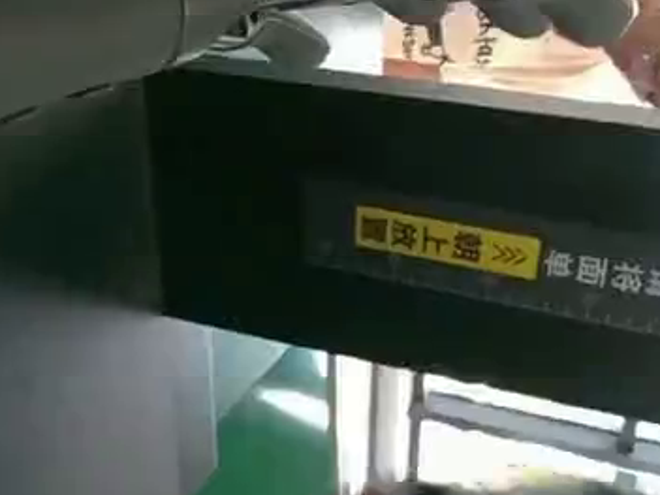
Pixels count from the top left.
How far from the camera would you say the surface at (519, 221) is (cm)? 36.1
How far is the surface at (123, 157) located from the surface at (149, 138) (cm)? 2.2
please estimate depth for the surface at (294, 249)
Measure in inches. 16.9
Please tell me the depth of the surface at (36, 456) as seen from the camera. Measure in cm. 41.4
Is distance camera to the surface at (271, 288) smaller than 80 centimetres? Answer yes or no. yes
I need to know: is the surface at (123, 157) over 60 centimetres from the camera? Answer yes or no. no
